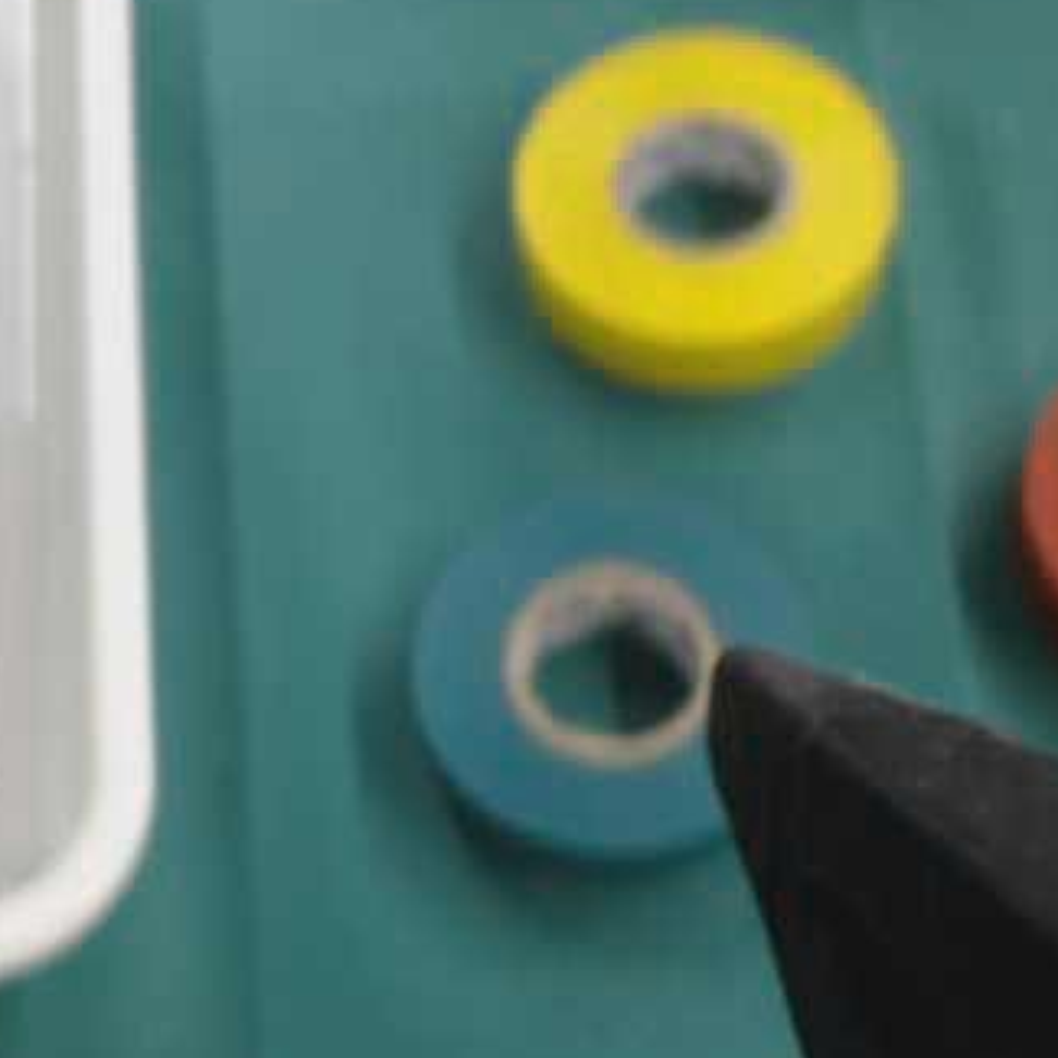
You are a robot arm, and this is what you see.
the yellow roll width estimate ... 7.4 cm
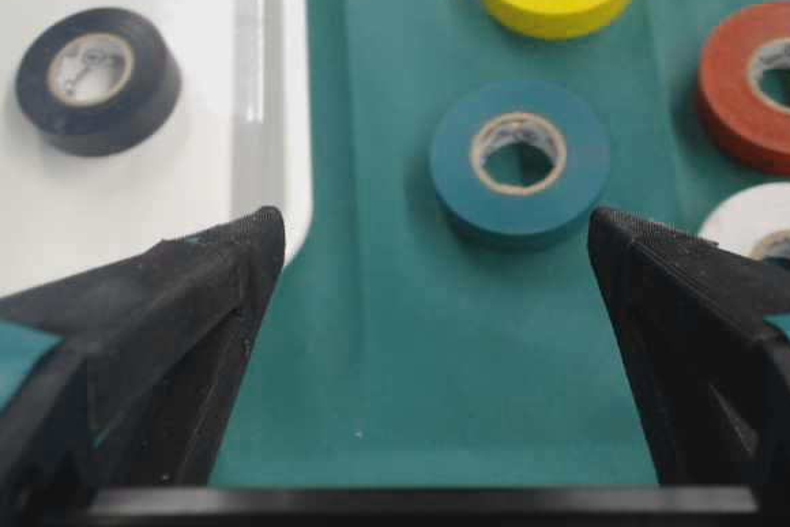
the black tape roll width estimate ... 6.5 cm
